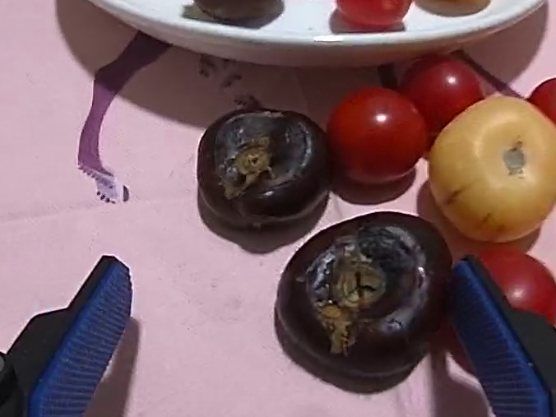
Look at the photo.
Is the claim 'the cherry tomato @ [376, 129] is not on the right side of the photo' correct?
no
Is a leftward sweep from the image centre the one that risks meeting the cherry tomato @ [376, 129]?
no
